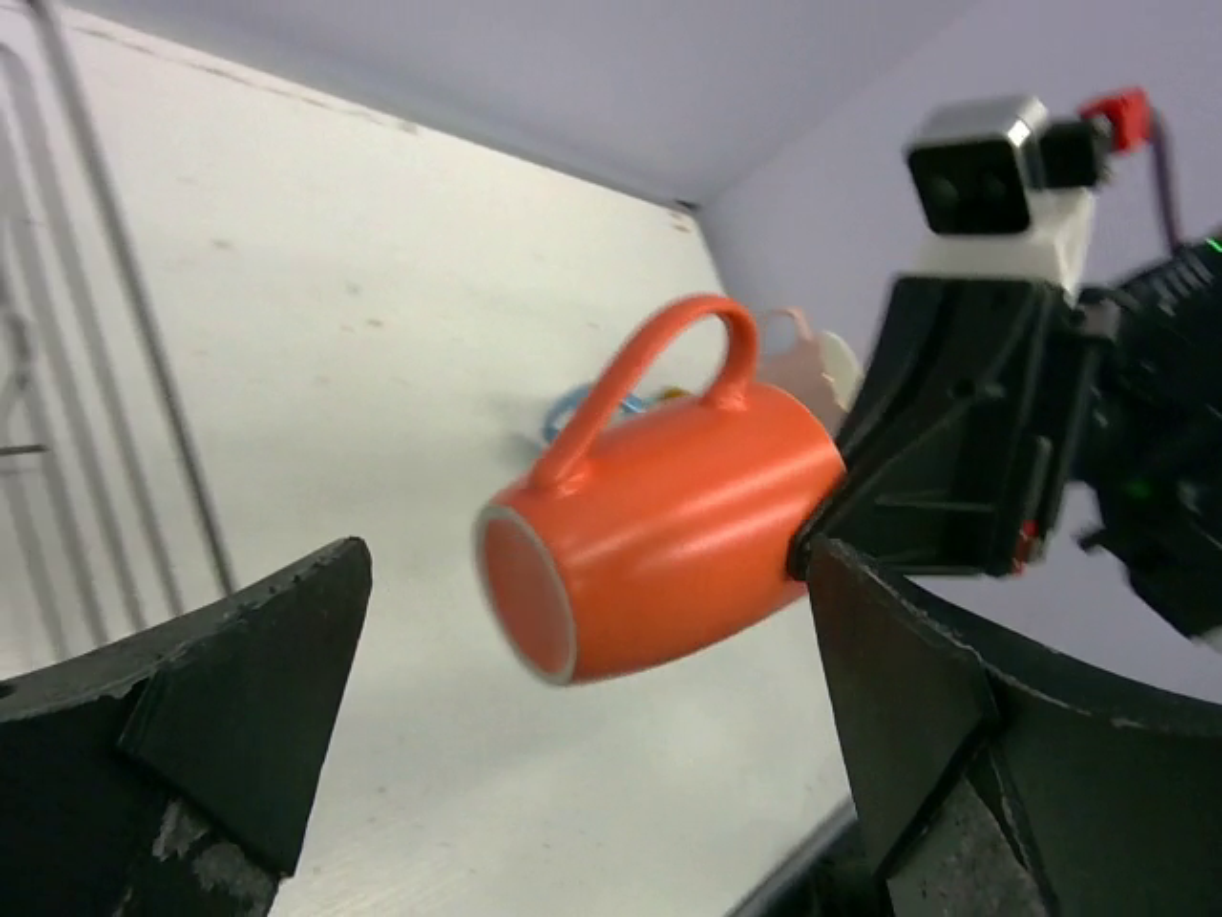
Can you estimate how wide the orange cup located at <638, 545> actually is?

83mm

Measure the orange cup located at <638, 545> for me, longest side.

117mm

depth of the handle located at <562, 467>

209mm

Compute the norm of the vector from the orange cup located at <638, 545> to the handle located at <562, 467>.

30mm

